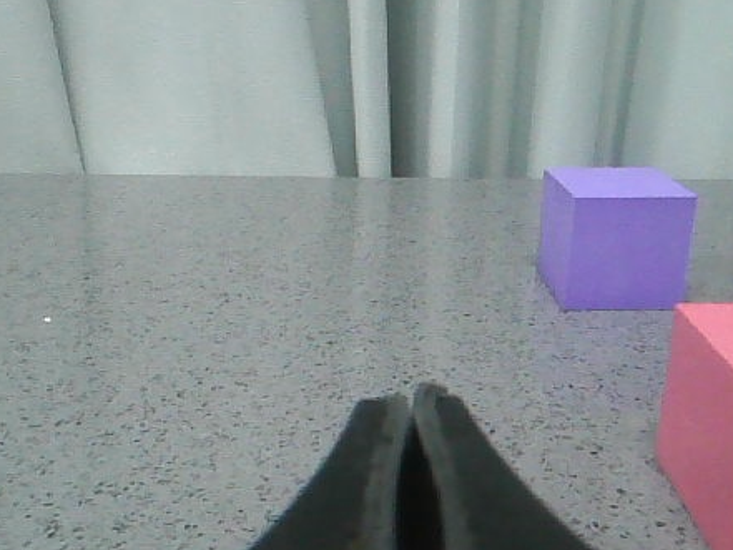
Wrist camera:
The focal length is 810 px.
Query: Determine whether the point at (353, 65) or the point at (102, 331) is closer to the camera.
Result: the point at (102, 331)
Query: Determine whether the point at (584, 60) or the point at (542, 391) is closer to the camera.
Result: the point at (542, 391)
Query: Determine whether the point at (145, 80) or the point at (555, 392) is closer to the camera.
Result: the point at (555, 392)
